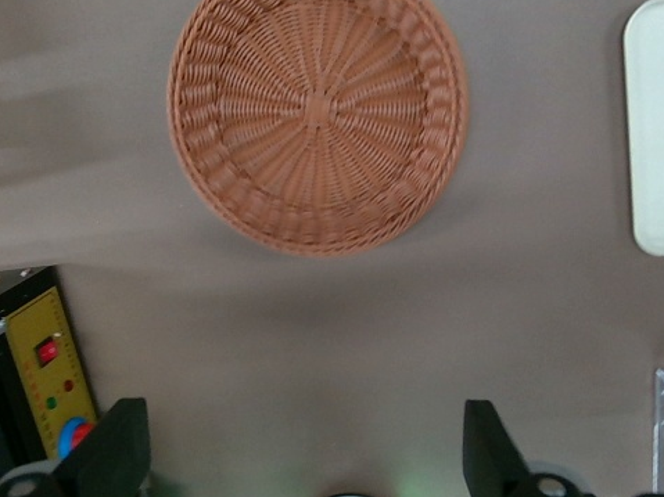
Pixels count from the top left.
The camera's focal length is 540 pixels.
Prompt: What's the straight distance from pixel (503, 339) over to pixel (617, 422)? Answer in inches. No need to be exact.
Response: 7 inches

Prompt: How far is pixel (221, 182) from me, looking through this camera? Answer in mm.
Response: 572 millimeters

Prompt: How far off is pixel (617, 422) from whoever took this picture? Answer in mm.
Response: 655 millimeters

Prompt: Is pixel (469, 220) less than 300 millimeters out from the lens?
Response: no

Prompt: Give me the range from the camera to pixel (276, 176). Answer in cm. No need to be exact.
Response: 59 centimeters

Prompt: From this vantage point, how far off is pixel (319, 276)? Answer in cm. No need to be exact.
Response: 63 centimeters

